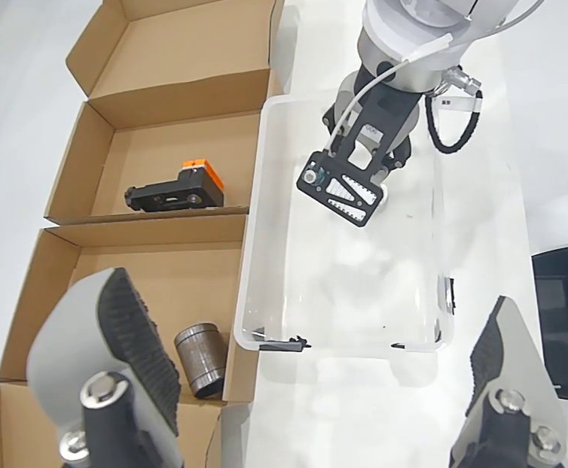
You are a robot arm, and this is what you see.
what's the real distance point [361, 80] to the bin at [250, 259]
Roughly 7.5 inches.
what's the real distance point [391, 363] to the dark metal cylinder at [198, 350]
Roughly 8.3 inches.
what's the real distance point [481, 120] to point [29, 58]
Roughly 100.8 inches.
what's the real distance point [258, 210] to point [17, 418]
Roughly 15.1 inches.
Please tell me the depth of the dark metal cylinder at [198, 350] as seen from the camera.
Its depth is about 15.3 inches.
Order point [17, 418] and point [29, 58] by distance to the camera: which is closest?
I'd say point [17, 418].
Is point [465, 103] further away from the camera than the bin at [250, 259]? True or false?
False
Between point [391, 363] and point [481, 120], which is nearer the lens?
I'd say point [391, 363].
